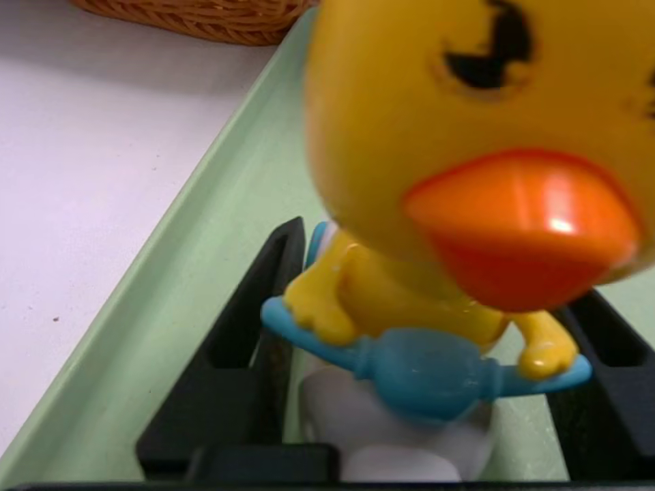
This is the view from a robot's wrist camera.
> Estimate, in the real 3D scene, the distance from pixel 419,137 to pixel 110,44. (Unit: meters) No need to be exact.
0.24 m
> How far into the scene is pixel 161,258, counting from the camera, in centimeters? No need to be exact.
14 cm
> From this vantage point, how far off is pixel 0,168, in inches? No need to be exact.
7 in
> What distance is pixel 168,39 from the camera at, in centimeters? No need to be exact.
24 cm
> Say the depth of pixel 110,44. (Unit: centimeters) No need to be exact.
24 cm
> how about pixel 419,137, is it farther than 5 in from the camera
No
